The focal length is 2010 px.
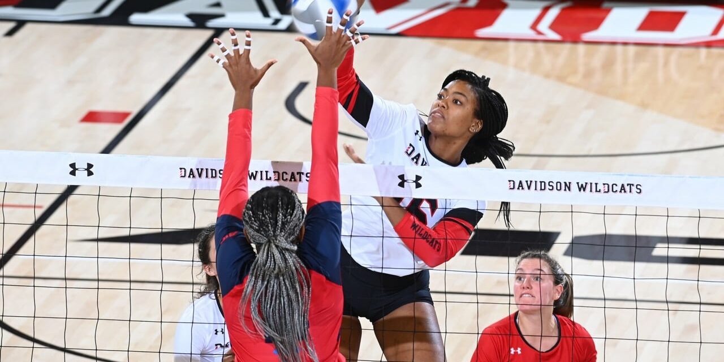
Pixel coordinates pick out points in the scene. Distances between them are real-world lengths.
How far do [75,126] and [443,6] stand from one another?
7.87m

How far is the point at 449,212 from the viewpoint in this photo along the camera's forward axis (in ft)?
32.5

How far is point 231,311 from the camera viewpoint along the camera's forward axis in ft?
24.4

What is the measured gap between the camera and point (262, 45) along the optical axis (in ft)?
79.9

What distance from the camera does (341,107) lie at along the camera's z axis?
34.0 feet

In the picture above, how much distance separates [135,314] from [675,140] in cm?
730

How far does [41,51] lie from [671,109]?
782cm

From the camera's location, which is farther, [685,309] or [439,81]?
[439,81]

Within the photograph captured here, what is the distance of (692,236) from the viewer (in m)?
16.6

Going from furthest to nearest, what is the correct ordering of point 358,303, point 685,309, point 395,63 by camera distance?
point 395,63 → point 685,309 → point 358,303

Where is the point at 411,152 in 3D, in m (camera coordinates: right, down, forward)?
(0.25, -0.14, 10.20)

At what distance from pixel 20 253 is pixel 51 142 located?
417cm

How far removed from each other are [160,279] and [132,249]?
100 cm

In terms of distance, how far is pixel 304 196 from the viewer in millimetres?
16812

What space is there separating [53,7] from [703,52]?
8.74 m

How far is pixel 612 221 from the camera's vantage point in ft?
56.4

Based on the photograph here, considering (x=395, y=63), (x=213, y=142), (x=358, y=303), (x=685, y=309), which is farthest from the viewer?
(x=395, y=63)

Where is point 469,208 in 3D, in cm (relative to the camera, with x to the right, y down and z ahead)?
(53, 14, 989)

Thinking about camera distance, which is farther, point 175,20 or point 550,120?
point 175,20

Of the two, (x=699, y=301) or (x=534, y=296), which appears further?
(x=699, y=301)

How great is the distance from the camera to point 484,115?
1026 centimetres

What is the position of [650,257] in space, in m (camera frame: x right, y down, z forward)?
(2.30, 0.61, 16.05)

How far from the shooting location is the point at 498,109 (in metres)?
10.3
